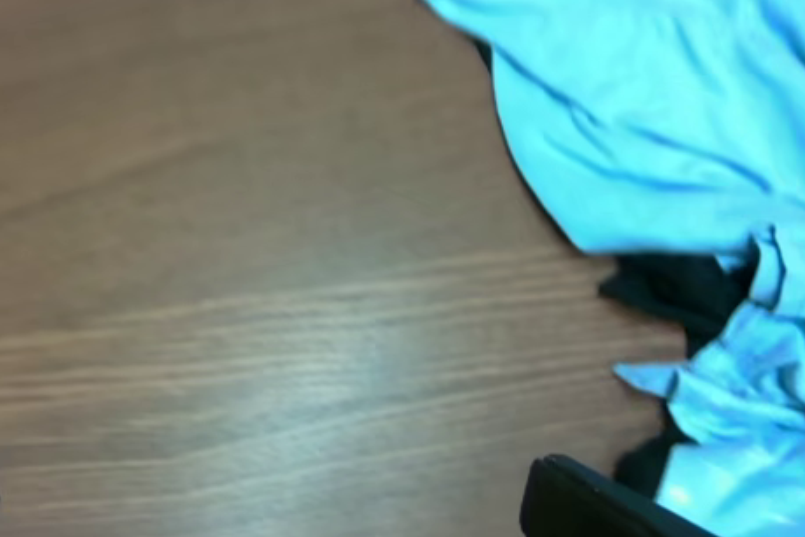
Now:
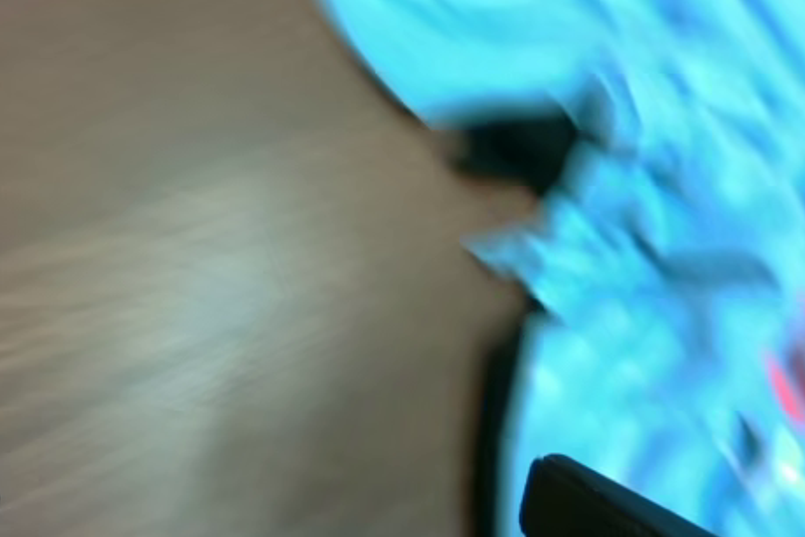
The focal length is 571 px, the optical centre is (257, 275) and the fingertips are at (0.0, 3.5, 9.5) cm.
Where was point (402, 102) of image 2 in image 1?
[571, 241]
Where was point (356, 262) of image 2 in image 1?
[494, 370]
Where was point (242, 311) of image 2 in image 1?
[364, 395]
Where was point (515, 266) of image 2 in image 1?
[657, 390]
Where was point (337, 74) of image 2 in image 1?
[516, 213]
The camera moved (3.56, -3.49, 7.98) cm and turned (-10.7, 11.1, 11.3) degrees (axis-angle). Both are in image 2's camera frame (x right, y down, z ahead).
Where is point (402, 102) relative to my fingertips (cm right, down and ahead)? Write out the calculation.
Match in image 1: (571, 241)
Lens distortion: small, but there's too little parallax to triangulate reliably
Depth: about 29.2 cm
Right of the camera = (x - centre x) * depth / focal length = (402 - 257) * 29.2 / 571 = 7.4 cm
Down from the camera = (y - centre y) * depth / focal length = (102 - 275) * 29.2 / 571 = -8.8 cm
From the fingertips = (right, down, depth) - fingertips = (7.4, -8.8, 29.2) - (0.0, 3.5, 9.5) = (7.4, -12.3, 19.7) cm
Between the fingers? no
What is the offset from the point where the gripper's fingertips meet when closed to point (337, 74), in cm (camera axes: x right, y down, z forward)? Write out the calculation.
Match in image 1: (516, 213)
Lens distortion: small
With the camera's turn undone = (516, 213) rotated by (10.7, -11.1, -11.3) degrees = (374, 71)
Disparity in x = 374 - 337 = 37 px
Pixels from centre = 374 - 257 = 117 px
Depth = (focal length * move right - pixels from centre * move ahead) / disparity = (571 * 3.56 - 117 * 7.98) / 37 = (2032.76 - 933.66) / 37 = 1099.1 / 37 = 29.7 cm
Right of the camera = (x - centre x) * depth / focal length = (337 - 257) * 29.7 / 571 = 4.2 cm
Down from the camera = (y - centre y) * depth / focal length = (74 - 275) * 29.7 / 571 = -10.5 cm
From the fingertips = (right, down, depth) - fingertips = (4.2, -10.5, 29.7) - (0.0, 3.5, 9.5) = (4.2, -14.0, 20.2) cm
Between the fingers? no
